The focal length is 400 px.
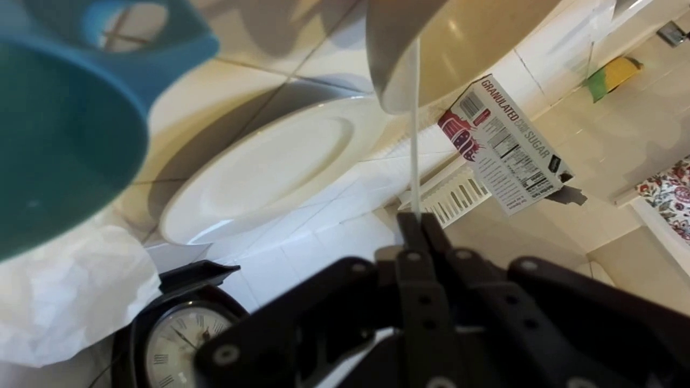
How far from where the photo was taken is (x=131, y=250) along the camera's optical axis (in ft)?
0.913

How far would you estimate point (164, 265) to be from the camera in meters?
0.448

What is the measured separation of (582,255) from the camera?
4.076ft

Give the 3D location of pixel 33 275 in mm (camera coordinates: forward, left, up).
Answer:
(217, 172, -44)

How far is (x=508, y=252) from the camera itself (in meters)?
1.371

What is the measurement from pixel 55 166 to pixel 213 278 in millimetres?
410

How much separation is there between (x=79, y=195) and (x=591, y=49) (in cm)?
88.7

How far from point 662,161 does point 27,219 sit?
4.537 ft

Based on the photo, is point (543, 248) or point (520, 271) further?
point (543, 248)

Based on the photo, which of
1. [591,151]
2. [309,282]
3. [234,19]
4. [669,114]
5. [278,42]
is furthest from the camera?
[591,151]

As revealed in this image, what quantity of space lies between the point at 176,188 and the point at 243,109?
0.092 metres

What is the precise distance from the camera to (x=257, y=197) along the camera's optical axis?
37.8cm

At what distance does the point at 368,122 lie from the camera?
0.343 m

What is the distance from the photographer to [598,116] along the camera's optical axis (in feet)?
3.863

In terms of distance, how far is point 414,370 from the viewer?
0.239 feet

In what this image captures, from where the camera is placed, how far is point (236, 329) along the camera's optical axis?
3.67 inches

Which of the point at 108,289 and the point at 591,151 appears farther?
the point at 591,151

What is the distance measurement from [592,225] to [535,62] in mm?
831

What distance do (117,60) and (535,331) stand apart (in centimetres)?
11.0

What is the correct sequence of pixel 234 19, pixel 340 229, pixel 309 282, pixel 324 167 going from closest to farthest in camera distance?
pixel 309 282, pixel 234 19, pixel 324 167, pixel 340 229

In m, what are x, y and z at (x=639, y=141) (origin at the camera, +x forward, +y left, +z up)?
(1.125, -0.832, 0.151)

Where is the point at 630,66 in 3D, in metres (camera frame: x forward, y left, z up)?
(1.045, -0.751, 0.338)
